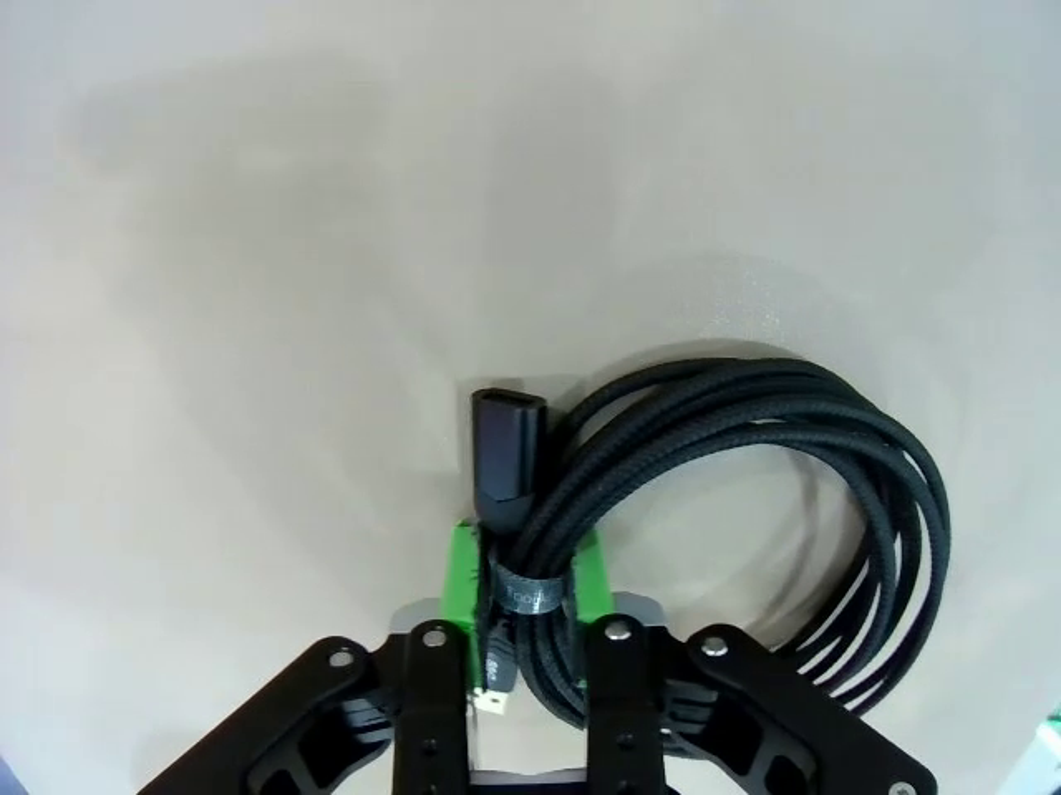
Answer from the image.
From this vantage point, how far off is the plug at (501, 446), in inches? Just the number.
5.0

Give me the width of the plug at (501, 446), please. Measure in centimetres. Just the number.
1.4

